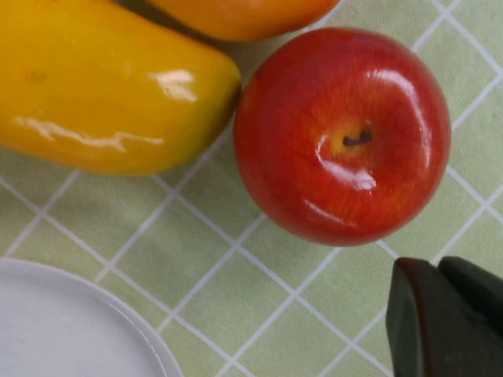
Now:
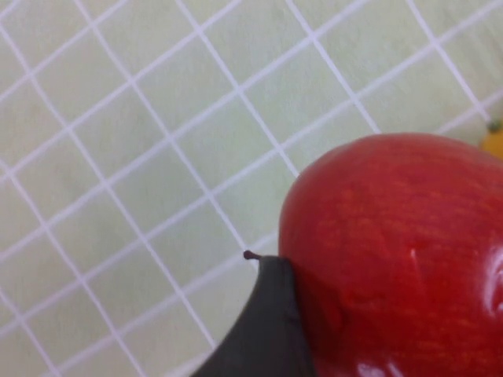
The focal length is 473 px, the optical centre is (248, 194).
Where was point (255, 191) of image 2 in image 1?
out of view
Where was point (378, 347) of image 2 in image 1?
moved
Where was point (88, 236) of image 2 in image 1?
out of view
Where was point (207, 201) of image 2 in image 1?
out of view
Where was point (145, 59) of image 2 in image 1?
out of view
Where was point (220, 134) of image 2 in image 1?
out of view
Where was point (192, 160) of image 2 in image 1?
out of view
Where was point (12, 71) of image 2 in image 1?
out of view
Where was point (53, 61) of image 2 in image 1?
out of view
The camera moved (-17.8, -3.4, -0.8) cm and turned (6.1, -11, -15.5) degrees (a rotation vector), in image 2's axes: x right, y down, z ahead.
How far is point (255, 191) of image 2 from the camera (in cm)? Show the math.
In image 1: out of view, so can't triangulate
Estimated depth ≈ 26.7 cm
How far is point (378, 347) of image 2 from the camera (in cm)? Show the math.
In image 1: it moved, so can't triangulate
Estimated depth ≈ 8.6 cm
